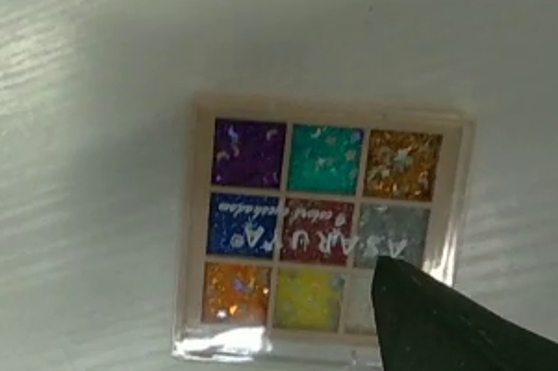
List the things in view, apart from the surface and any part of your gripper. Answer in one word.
palette
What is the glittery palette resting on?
a pale, whitish surface
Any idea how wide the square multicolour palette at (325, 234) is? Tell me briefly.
Around 7.1 cm, I'd say.
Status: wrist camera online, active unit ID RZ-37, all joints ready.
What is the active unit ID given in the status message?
RZ-37
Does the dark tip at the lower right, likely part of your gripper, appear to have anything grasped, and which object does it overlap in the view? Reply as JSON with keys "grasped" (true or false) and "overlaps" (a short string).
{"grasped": false, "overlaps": "eyeshadow palette"}
